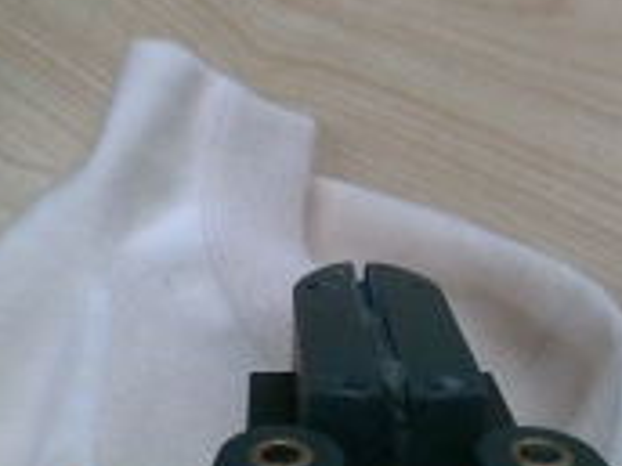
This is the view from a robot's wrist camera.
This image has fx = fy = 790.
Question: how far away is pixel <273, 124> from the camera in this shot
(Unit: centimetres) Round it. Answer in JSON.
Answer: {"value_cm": 14}

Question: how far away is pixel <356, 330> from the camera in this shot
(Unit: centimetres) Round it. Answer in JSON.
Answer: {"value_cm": 9}

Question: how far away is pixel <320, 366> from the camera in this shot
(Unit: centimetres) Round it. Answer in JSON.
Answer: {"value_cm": 8}

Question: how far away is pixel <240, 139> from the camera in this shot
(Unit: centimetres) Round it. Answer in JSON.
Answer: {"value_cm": 13}

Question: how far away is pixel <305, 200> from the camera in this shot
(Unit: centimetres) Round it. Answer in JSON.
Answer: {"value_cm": 13}

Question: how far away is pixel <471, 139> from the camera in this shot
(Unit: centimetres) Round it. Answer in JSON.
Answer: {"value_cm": 16}

